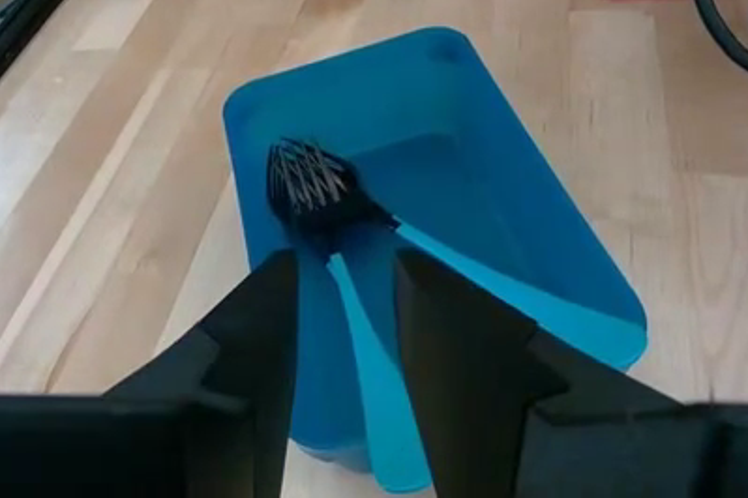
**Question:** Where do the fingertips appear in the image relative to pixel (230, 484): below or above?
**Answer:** above

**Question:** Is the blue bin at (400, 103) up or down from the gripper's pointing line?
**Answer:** down

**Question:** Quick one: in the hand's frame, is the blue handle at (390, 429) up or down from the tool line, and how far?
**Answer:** 8.9 cm down

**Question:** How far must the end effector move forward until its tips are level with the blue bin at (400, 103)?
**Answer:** 22.9 cm

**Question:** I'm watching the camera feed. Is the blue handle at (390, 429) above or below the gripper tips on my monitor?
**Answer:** below

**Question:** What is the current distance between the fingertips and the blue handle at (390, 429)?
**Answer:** 10.7 cm

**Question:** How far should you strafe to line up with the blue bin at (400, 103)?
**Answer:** 5.1 cm to the right

